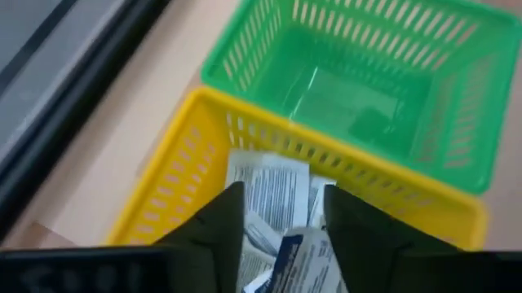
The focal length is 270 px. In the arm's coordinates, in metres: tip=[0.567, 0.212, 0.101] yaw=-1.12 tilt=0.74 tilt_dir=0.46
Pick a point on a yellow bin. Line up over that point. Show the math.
Yellow bin: at (273, 191)
Where the gripper would land: (282, 210)
Error right in the image ≈ -0.005 m
Error up in the image ≈ 0.011 m
Image right, in the arm's axes = (cos(yaw), sin(yaw)) = (cos(-1.12), sin(-1.12)) = (0.436, -0.900)
Image up, in the arm's axes = (-sin(yaw), cos(yaw)) = (0.900, 0.436)
Move = error right × image right + error up × image up = -0.005 × (0.436, -0.900) + 0.011 × (0.900, 0.436) = (0.008, 0.009) m
Target = tip + move = (0.567, 0.212) + (0.008, 0.009) = (0.575, 0.221) m
Distance to move = √(0.008² + 0.009²) = 0.012 m
Lined up before the move (within 0.02 m)? 0.012 < 0.02, so yes
